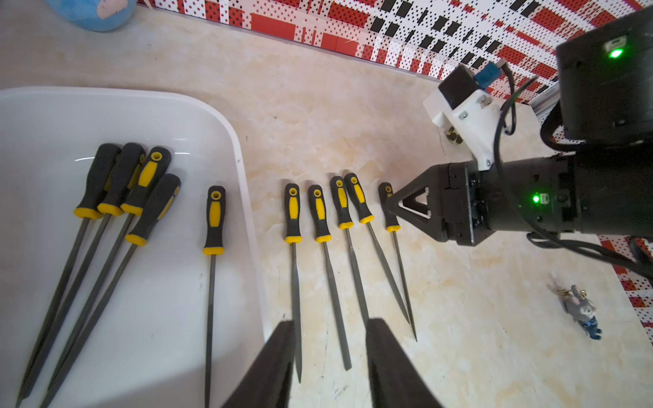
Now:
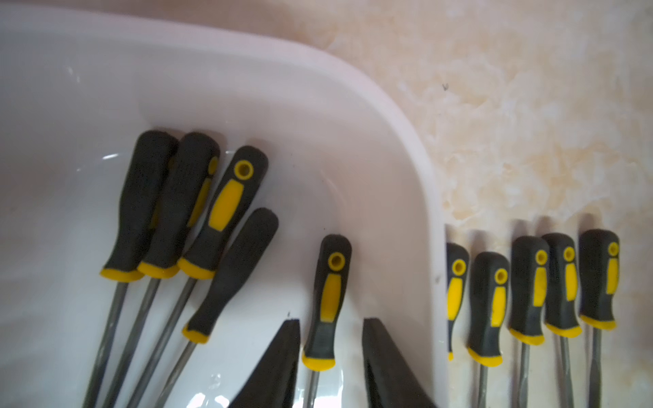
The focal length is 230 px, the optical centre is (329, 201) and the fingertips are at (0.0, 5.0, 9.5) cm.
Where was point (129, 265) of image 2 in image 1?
[92, 206]
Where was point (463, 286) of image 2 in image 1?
[298, 201]
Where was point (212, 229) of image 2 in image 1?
[140, 186]
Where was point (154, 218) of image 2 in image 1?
[107, 185]
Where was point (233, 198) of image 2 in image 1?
[151, 170]
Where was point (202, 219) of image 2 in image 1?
[135, 183]
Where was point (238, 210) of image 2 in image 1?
[155, 175]
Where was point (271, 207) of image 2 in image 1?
[175, 174]
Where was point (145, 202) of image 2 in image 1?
[102, 175]
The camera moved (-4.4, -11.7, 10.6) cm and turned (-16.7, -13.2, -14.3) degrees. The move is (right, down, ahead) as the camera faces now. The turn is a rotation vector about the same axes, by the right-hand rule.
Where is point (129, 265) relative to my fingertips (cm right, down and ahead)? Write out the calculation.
In image 1: (92, 206)
Lens distortion: small
Without the rotation = (92, 206) rotated by (16.7, 13.2, 14.3) degrees = (183, 96)
Disparity in y = 96 - 265 = -169 px
Pixels from centre = 96 - 201 = -105 px
Depth = (focal length * move down - pixels from centre * move ahead) / disparity = (230 * (-11.7) - (-105) * 10.6) / (-169) = (-2691 - (-1113)) / (-169) = -1578 / (-169) = 9.3 cm
Right of the camera ~ -8.2 cm
Down from the camera ~ 2.4 cm
From the fingertips = (right, down, depth) - fingertips = (-8.2, 2.4, 9.3) - (0.0, 5.0, 9.5) = (-8.2, -2.6, -0.2) cm
If I closed now, would that point be between the fingertips? no
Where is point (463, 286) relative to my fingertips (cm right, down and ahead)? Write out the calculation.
In image 1: (298, 201)
Lens distortion: small
Without the rotation = (298, 201) rotated by (16.7, 13.2, 14.3) degrees = (361, 131)
Disparity in y = 131 - 286 = -155 px
Pixels from centre = 131 - 201 = -70 px
Depth = (focal length * move down - pixels from centre * move ahead) / disparity = (230 * (-11.7) - (-70) * 10.6) / (-155) = (-2691 - (-742)) / (-155) = -1949 / (-155) = 12.6 cm
Right of the camera ~ 7.3 cm
Down from the camera ~ 4.4 cm
From the fingertips = (right, down, depth) - fingertips = (7.3, 4.4, 12.6) - (0.0, 5.0, 9.5) = (7.3, -0.6, 3.1) cm
If I closed now, would that point be between the fingertips? no
